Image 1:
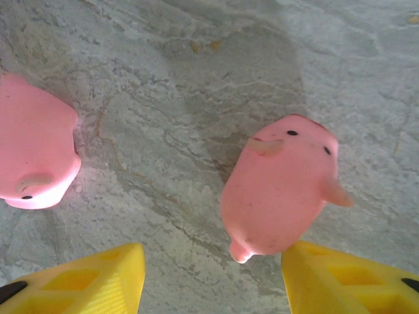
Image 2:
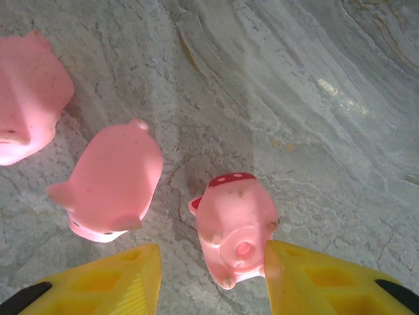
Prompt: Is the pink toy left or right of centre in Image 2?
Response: Left

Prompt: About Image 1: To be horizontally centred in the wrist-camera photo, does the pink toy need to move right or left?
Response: Right

